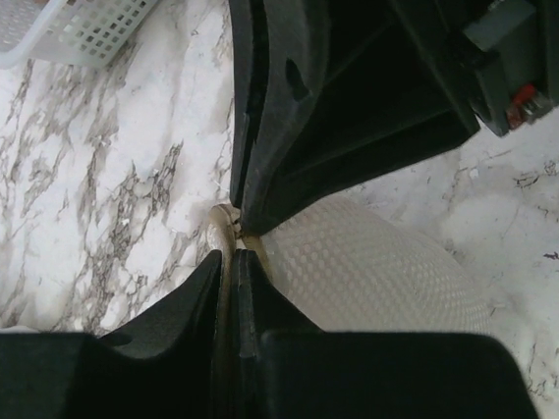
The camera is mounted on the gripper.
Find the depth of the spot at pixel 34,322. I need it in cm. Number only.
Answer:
41.9
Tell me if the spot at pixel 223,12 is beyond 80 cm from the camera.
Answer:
nope
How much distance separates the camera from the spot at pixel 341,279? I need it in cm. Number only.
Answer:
18.0
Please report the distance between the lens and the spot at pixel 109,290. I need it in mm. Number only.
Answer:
385
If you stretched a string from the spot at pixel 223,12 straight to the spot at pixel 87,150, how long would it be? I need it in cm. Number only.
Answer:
19.1
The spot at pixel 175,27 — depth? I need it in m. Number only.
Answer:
0.393
